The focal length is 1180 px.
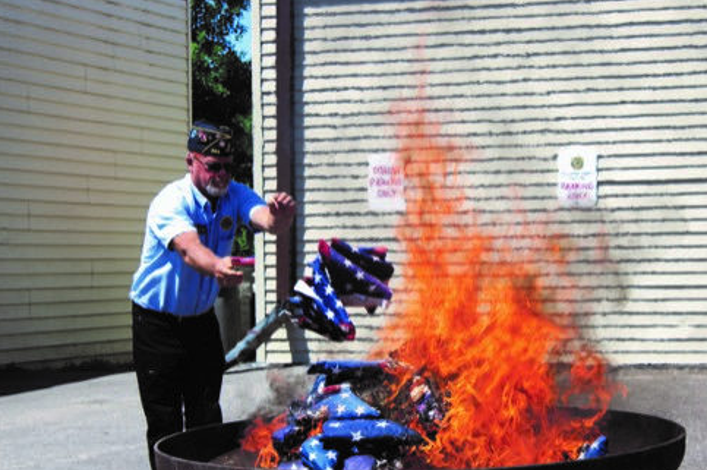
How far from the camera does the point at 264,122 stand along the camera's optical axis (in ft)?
44.2

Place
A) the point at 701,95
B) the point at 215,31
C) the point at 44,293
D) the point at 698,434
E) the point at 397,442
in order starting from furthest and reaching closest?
the point at 215,31 > the point at 44,293 > the point at 701,95 > the point at 698,434 > the point at 397,442

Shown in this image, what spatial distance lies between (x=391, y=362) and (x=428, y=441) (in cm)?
51

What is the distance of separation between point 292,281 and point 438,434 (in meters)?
9.29

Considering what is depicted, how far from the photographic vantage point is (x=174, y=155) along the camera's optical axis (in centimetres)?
1723

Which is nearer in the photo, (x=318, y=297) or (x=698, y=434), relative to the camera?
(x=318, y=297)

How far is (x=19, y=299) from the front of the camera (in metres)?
14.5

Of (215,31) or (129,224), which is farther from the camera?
(215,31)

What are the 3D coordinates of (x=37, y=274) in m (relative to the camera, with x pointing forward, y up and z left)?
(14.80, -0.49, 3.95)

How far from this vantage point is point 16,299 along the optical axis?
14.5m

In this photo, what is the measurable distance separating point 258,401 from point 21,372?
4.49m

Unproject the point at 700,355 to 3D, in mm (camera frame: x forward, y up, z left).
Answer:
(12366, -1272, -3675)

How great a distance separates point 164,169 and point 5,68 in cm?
320

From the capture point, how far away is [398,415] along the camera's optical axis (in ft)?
13.5

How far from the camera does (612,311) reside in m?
12.6

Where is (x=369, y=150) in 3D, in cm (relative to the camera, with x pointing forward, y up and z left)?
(1313, 95, -18)

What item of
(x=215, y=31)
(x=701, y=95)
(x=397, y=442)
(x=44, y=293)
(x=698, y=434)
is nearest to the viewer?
(x=397, y=442)

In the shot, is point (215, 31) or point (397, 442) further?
point (215, 31)

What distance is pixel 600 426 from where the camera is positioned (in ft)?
14.5

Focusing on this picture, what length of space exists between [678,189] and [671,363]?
1.85m

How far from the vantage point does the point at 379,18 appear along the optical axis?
13.1 metres

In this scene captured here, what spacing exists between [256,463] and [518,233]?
8.69m

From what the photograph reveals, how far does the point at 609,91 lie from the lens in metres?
12.6
